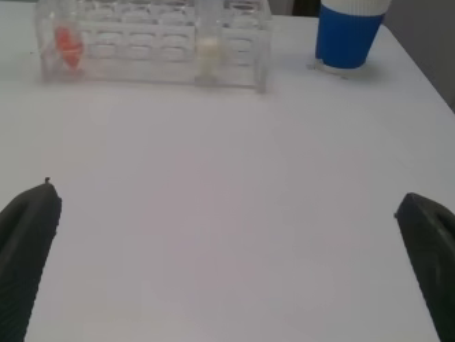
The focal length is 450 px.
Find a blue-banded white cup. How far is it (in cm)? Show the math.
Position in the image: (341, 30)
Opposite edges: (320, 20), (379, 26)
Span in pixels = √((379 − 320)² + (26 − 20)²) = 59 px
Physical span ≈ 6.2 cm
Distance = focal length × physical span ÷ span in pixels = 450 × 6.2 ÷ 59 = 47.3 cm
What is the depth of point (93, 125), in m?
0.418
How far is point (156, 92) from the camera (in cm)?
46.5
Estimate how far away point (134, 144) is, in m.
0.396
